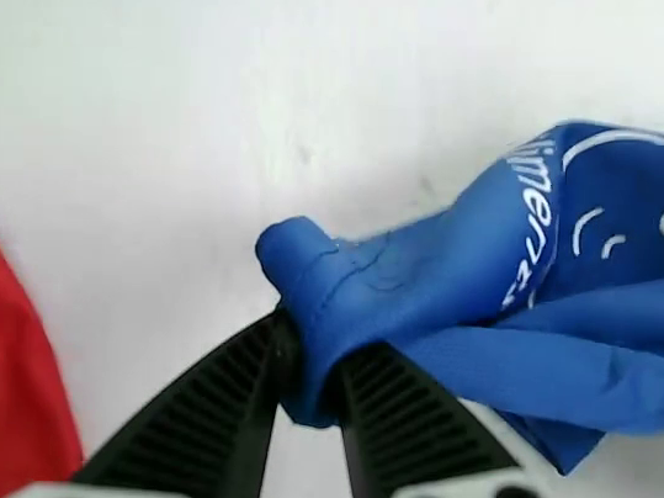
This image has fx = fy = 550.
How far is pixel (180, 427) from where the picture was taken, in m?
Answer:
0.093 metres
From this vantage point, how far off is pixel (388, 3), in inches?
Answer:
11.8 inches
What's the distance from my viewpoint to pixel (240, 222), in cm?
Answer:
28.6 centimetres
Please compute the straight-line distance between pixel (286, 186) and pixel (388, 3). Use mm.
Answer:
116 millimetres
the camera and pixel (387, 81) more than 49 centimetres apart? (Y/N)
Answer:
N
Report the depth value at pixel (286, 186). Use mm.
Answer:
286 millimetres
